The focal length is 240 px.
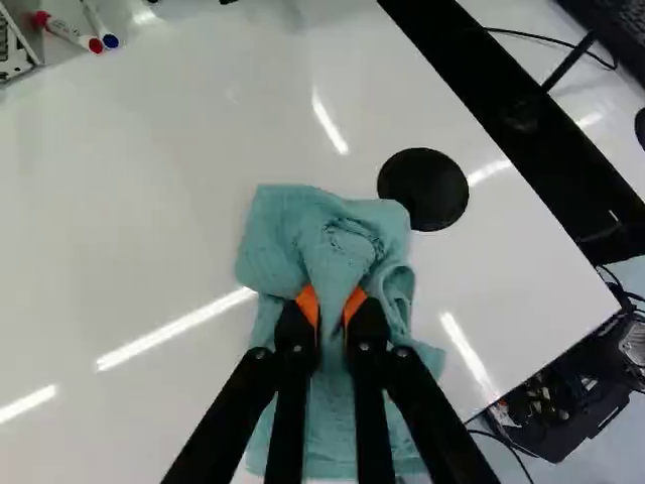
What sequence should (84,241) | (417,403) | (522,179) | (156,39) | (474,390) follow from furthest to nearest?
(156,39) > (522,179) > (84,241) > (474,390) > (417,403)

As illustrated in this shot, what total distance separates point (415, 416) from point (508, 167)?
0.26 meters

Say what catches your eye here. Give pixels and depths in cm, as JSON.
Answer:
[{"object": "green towel", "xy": [271, 233], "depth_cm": 19.9}, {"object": "worktop", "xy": [150, 201], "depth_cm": 23.0}, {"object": "black disc", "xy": [424, 189], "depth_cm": 23.6}]

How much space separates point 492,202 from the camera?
23.6 centimetres

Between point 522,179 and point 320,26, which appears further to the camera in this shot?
point 320,26

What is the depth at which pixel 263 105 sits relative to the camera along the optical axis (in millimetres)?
258

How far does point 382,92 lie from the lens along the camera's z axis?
26.5cm

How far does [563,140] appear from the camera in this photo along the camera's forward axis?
0.860 ft

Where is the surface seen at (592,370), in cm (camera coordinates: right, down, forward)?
(76.5, 34.9, 68.2)

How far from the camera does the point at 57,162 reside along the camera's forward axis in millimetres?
239

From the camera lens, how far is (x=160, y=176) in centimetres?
23.6

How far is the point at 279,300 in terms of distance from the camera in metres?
0.19

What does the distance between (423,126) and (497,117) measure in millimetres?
99

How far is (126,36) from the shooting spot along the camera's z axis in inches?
11.09

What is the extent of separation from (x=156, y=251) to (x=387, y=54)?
0.33m

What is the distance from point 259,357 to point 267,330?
0.06 meters

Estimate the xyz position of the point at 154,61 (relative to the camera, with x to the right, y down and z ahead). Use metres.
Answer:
(-0.206, -0.222, 0.272)

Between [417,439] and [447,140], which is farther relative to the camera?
[447,140]
